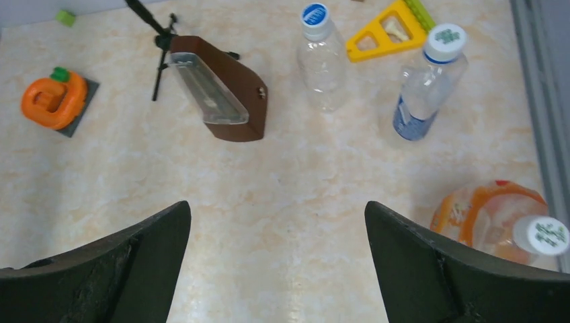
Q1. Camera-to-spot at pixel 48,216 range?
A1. about 0.571 m

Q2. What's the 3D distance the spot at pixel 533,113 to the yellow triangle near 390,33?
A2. about 0.249 m

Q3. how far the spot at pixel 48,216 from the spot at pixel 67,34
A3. about 0.420 m

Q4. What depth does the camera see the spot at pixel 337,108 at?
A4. about 0.486 m

